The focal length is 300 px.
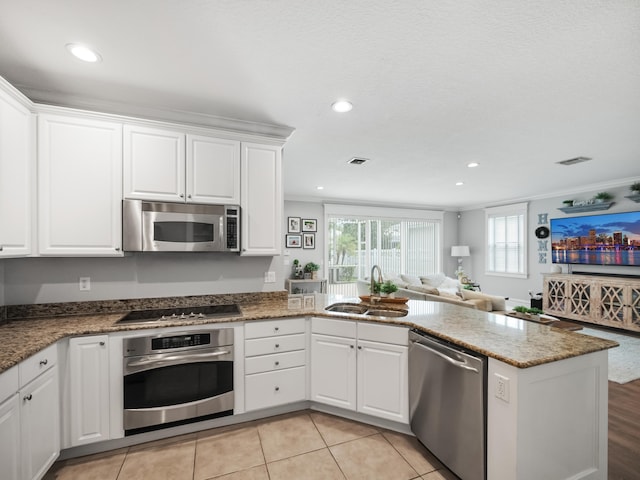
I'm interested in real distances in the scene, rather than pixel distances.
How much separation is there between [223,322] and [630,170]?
591 cm

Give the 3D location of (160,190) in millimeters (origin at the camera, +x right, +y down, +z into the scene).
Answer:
(-1287, -399, 2451)

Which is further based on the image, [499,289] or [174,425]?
[499,289]

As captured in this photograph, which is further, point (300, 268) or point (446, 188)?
point (300, 268)

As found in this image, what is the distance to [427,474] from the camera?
74.0 inches

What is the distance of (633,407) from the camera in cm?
261

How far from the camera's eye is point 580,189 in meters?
5.70

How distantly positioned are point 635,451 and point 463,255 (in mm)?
6053

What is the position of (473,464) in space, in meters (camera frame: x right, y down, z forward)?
(0.83, 1.21, 1.64)

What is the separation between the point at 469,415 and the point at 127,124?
3.05 m

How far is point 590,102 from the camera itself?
2.37m

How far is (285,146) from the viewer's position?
3.50 meters

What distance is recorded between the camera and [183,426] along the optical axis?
89.5 inches

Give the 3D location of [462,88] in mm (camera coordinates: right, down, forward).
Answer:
(1022, -1087, 2180)

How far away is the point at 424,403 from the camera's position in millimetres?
2016

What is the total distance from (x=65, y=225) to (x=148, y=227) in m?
0.55

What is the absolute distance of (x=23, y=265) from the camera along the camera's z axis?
7.67 feet

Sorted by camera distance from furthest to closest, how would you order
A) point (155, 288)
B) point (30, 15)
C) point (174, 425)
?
point (155, 288) > point (174, 425) > point (30, 15)

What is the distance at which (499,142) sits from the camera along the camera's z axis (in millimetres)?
3270

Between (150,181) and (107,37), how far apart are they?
1014mm

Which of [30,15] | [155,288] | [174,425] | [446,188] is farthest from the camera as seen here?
[446,188]

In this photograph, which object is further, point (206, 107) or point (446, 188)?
point (446, 188)

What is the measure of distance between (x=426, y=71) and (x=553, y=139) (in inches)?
82.7
